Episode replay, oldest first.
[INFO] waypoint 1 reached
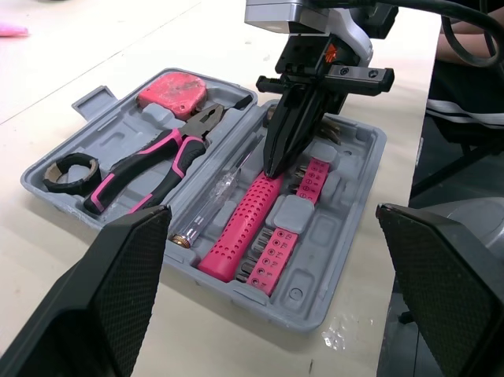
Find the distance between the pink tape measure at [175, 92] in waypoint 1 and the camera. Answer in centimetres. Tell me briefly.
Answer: Roughly 31.5 centimetres from the viewpoint.
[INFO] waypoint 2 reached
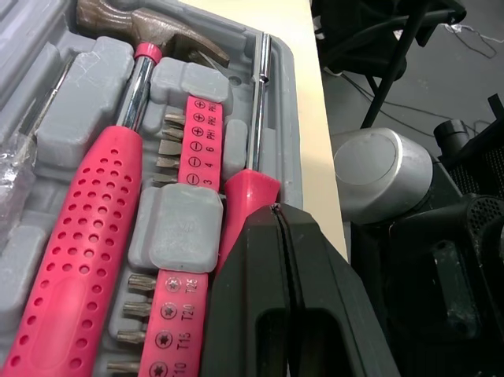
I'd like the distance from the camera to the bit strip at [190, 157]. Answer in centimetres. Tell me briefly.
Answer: Maybe 12.0 centimetres.
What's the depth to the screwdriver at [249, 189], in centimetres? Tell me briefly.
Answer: Looks like 11.3 centimetres.
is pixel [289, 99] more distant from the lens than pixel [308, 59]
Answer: No.
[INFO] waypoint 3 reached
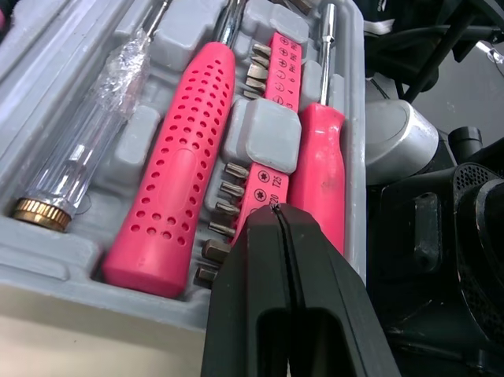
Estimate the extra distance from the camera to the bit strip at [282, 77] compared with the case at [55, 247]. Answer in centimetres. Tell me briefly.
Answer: Roughly 6.0 centimetres farther from the camera.
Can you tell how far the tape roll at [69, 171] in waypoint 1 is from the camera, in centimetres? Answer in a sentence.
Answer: The depth is 25.2 centimetres.
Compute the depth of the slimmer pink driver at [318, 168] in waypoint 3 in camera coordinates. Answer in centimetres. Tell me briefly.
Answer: Roughly 11.9 centimetres.
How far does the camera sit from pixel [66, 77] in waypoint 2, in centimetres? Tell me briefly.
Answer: Estimated at 12.0 centimetres.
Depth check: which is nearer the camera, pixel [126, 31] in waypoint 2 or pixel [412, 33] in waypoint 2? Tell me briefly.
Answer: Going with pixel [126, 31] in waypoint 2.
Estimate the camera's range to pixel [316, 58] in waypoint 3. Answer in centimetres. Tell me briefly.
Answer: Approximately 16.2 centimetres.
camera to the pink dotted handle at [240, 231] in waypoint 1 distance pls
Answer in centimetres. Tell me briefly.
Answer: Depth: 21.0 centimetres.
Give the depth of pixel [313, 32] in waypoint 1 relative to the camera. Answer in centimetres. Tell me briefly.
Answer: Approximately 19.7 centimetres.
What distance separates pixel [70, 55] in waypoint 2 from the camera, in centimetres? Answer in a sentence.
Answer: That's 13.4 centimetres.
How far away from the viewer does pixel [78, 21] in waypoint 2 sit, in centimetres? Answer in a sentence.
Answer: That's 14.1 centimetres.
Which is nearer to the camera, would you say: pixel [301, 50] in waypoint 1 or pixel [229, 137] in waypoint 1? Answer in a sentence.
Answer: That's pixel [301, 50] in waypoint 1.
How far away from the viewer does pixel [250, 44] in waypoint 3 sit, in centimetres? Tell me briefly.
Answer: Roughly 14.6 centimetres from the viewpoint.
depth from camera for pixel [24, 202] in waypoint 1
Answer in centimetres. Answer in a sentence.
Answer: I'd estimate 24.8 centimetres.
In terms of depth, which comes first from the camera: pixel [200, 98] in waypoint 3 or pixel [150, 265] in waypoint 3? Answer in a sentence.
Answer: Pixel [150, 265] in waypoint 3 sits closer.
